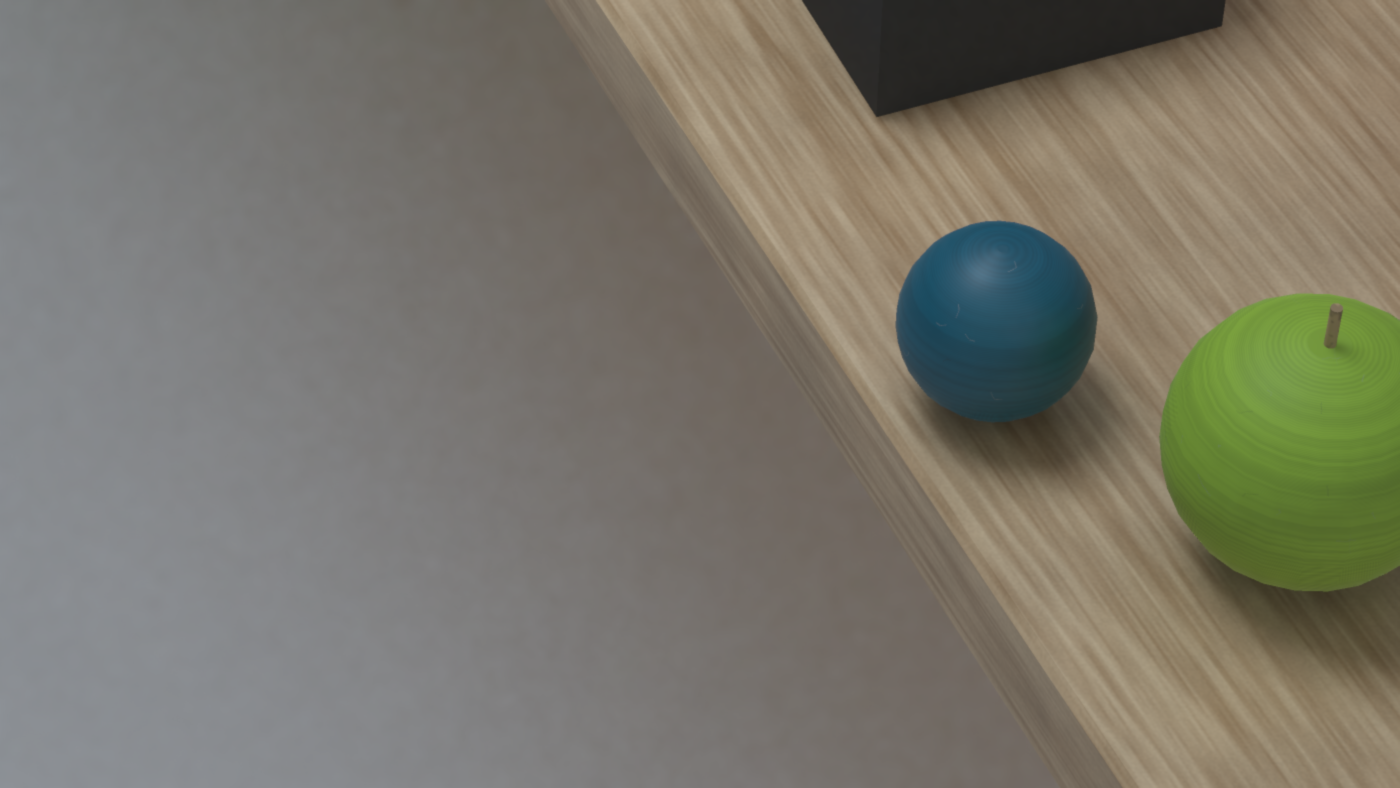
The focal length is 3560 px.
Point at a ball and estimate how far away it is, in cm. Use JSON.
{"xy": [996, 321], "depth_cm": 73.7}
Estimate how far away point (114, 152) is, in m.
1.739
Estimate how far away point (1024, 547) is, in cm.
74.3
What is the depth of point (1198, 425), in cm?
70.9
